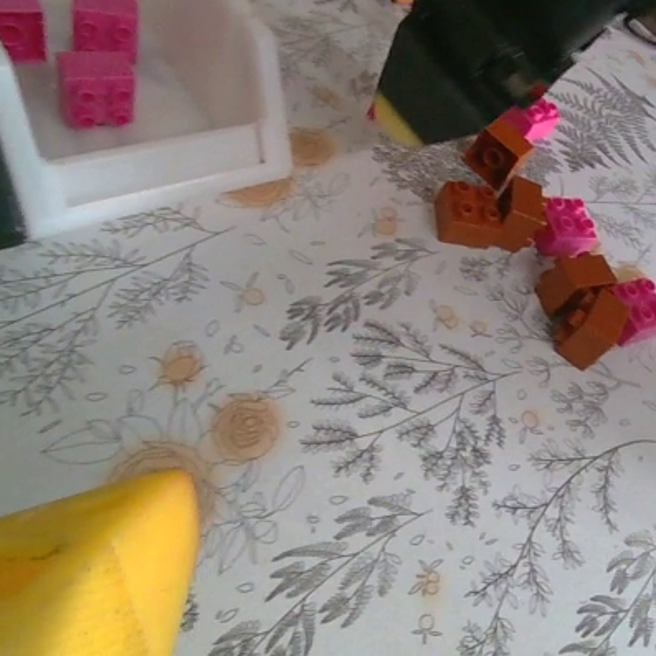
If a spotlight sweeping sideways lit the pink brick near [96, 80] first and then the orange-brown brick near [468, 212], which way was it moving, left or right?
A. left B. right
B
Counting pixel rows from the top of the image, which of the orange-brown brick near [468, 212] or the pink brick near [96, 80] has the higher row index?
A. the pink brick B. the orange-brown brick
B
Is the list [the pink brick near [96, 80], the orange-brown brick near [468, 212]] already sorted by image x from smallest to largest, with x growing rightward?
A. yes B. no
A
